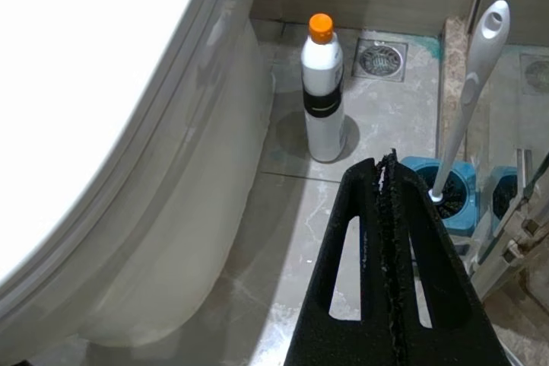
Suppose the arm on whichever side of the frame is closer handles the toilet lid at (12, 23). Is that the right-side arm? no
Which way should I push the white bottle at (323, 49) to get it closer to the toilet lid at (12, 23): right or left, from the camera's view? left
